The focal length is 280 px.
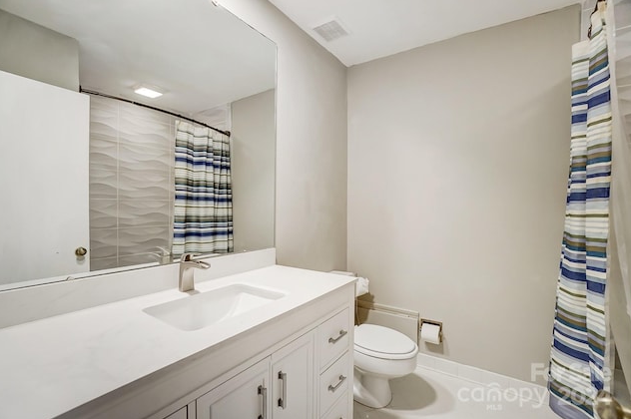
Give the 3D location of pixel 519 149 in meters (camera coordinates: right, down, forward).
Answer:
(1.34, -0.40, 1.87)

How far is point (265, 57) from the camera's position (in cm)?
169

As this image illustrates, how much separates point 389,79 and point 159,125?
183cm

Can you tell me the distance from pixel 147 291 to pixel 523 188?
2208 mm

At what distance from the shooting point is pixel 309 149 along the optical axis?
6.69 feet

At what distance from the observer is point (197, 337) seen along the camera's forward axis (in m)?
0.76

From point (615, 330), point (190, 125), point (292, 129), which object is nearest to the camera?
point (615, 330)

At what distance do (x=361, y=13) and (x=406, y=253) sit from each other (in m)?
1.72

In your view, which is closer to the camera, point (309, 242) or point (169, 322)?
point (169, 322)

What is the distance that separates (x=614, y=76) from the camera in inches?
41.4

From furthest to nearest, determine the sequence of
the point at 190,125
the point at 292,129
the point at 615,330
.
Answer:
1. the point at 292,129
2. the point at 190,125
3. the point at 615,330

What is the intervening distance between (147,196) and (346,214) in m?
1.67

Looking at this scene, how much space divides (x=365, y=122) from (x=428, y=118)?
51 cm

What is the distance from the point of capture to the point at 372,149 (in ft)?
7.88

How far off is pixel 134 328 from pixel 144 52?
41.5 inches

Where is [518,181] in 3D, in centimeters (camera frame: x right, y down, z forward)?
(134, -19, 187)

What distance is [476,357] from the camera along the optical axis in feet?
6.55

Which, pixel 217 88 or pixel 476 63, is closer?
pixel 217 88

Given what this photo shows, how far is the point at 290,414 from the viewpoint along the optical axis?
0.98 metres

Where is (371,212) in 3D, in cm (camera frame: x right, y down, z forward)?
(48, 3, 240)

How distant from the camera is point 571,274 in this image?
132 cm

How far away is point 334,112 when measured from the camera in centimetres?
234
